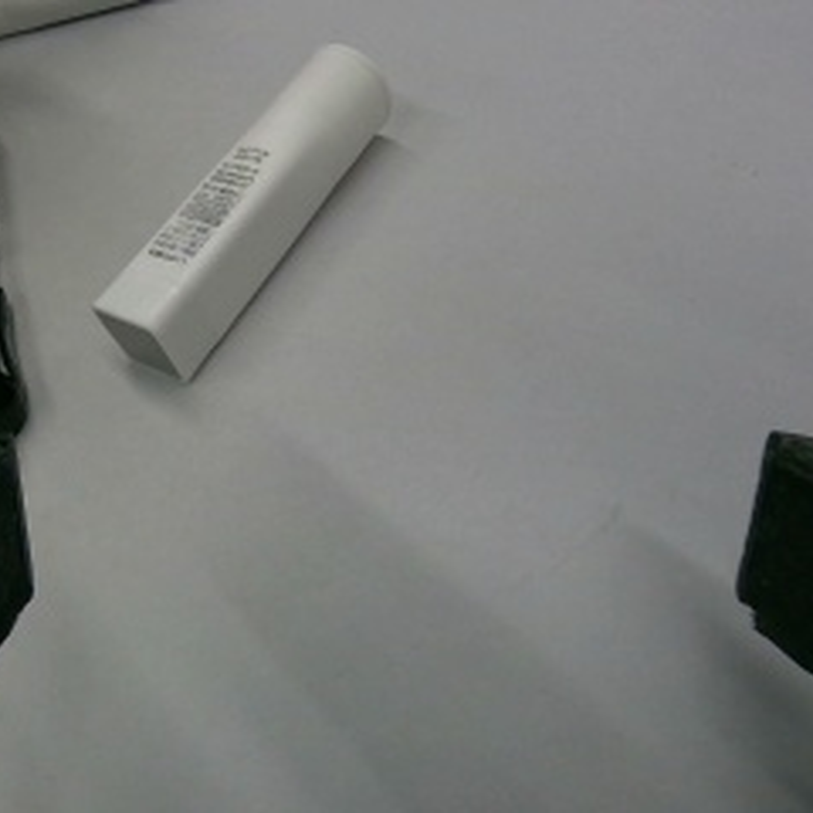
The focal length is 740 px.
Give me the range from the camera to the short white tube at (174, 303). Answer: 14.7 centimetres
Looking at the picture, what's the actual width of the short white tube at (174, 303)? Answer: 2.3 centimetres
